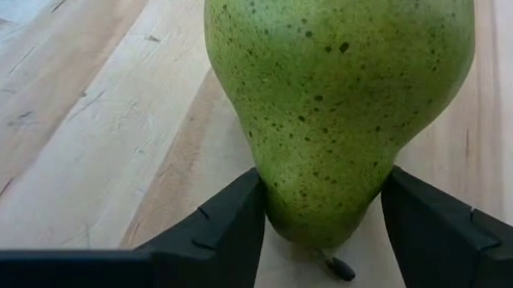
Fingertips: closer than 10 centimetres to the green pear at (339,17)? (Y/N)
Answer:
Y
